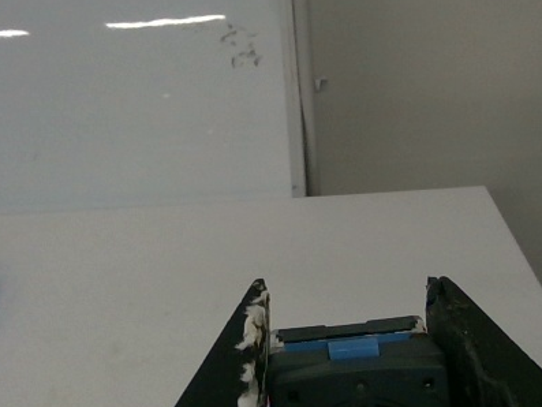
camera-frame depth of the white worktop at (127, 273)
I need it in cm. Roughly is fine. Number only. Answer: 66
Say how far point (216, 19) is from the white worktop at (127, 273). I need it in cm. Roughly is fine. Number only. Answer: 34
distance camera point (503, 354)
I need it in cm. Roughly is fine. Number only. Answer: 8
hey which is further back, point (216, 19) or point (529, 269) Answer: point (216, 19)
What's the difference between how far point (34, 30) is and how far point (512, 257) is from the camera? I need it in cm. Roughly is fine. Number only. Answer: 10
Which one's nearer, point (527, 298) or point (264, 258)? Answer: point (527, 298)
